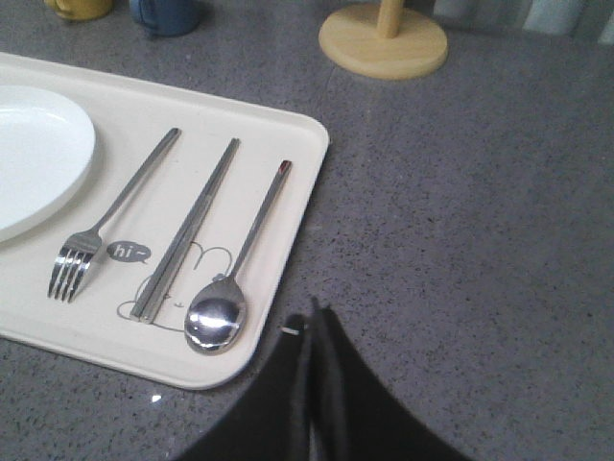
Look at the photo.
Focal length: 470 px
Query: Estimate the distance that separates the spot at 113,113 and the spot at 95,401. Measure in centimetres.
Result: Estimated: 27.2 centimetres.
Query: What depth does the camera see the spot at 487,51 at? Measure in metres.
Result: The depth is 0.565 metres.
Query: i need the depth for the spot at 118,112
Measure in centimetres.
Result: It's 44.5 centimetres away.
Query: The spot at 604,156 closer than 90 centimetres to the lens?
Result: yes
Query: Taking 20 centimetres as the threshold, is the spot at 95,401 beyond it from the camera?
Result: yes
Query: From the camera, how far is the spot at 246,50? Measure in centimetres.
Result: Roughly 53.8 centimetres from the viewpoint.
